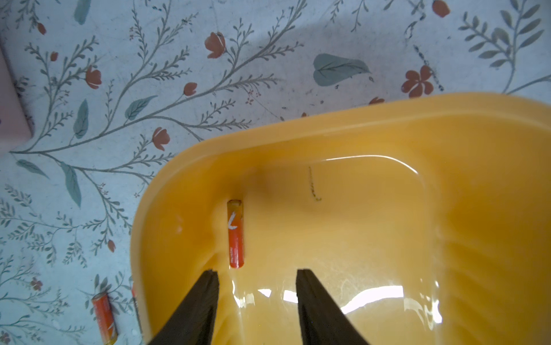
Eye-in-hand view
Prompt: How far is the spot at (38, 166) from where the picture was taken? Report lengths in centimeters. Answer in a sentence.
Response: Looking through the camera, the spot at (38, 166) is about 17.6 centimeters away.

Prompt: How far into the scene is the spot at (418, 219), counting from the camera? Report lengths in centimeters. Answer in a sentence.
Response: Seen from the camera, the spot at (418, 219) lies at a depth of 11.2 centimeters.

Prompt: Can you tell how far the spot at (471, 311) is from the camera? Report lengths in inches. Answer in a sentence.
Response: The estimated depth of the spot at (471, 311) from the camera is 4.2 inches.

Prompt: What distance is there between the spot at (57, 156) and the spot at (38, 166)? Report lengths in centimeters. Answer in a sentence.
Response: The actual distance between the spot at (57, 156) and the spot at (38, 166) is close to 2.7 centimeters.

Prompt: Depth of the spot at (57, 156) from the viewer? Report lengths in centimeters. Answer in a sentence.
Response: The camera sees the spot at (57, 156) at a depth of 16.9 centimeters.

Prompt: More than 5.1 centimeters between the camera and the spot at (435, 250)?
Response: Yes

